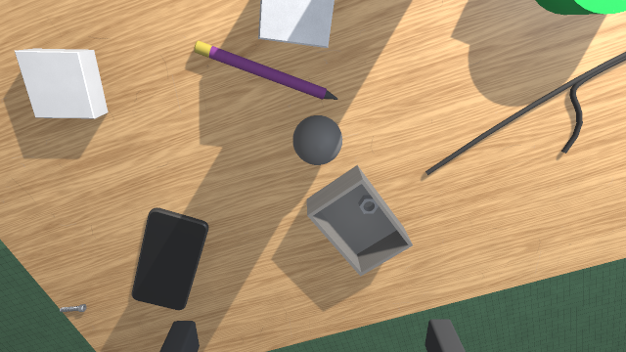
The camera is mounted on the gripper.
Prompt: Compared with the tray seen at x=355, y=226, is the marker seen at x=263, y=70 closer to the camera? Yes or no?
Response: Yes

Prompt: How far is the box seen at x=63, y=83 from me, looking through this camera? (Unit: centimetres) Leave out the unit.
Response: 31.5

Prompt: Work out how far the nut seen at x=369, y=209 is from the box seen at x=63, y=83. (Unit: centimetres) Leave out the unit.
Response: 33.2

Prompt: Which has the lower depth value, the nut seen at x=369, y=209 or the ball seen at x=317, y=140?
Response: ball

Prompt: How far is the surface at x=326, y=25 from where the picture was taken? (Unit: centimetres) Leave out the unit.
Response: 27.4

